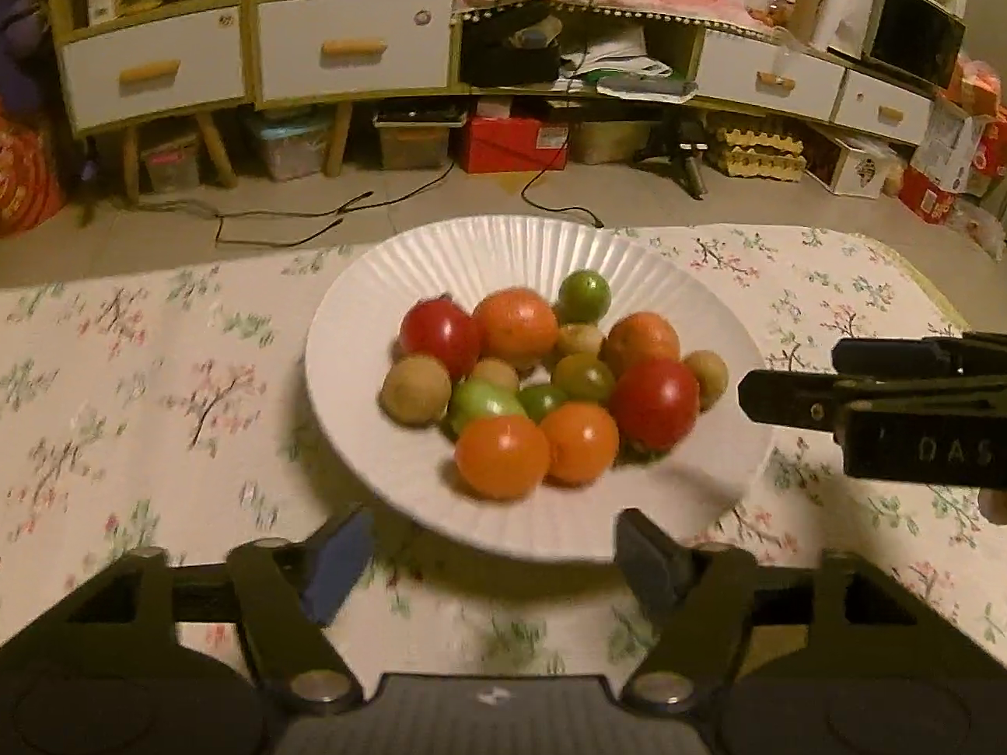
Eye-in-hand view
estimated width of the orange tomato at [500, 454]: 3.5 cm
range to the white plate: 30.8 cm
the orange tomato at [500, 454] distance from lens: 19.8 cm
